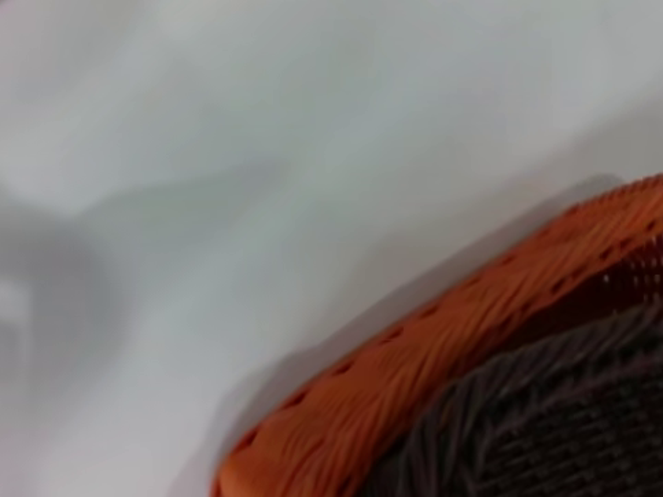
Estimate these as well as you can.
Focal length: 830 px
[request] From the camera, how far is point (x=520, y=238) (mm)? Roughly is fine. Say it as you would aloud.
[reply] Three hundred eighty-eight millimetres.
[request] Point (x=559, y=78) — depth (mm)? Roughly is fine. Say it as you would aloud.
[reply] Three hundred eighty-seven millimetres.
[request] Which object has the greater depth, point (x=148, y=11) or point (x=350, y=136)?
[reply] Point (x=350, y=136).
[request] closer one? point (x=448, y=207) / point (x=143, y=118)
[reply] Point (x=143, y=118).
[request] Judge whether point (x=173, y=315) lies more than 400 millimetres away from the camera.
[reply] No.
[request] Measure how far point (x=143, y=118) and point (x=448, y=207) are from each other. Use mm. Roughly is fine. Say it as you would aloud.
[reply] One hundred forty-three millimetres.
